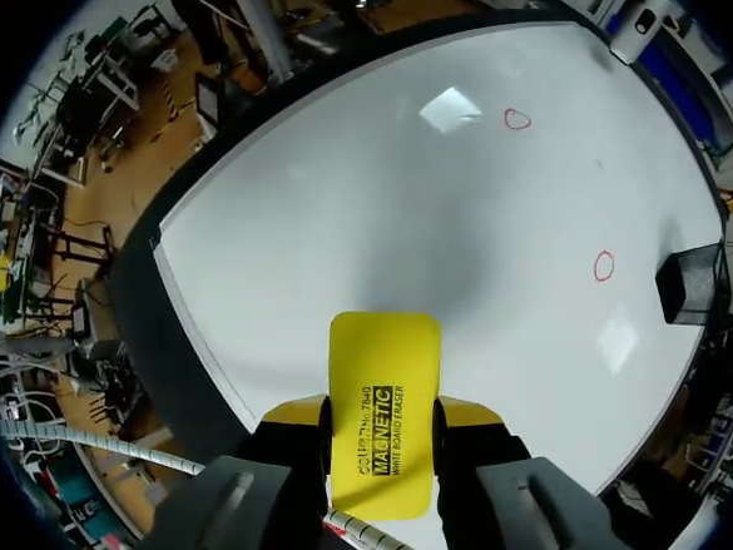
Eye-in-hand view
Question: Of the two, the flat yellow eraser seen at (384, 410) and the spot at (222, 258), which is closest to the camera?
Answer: Should be the flat yellow eraser seen at (384, 410).

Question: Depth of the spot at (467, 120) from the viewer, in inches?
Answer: Close to 8.1 in.

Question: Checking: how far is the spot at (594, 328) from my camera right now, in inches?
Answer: Estimated at 6.8 in.

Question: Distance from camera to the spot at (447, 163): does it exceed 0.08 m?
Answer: yes

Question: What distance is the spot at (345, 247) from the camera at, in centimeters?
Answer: It's roughly 20.3 cm from the lens.

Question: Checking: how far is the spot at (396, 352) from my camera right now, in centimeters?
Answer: 9.9 cm.

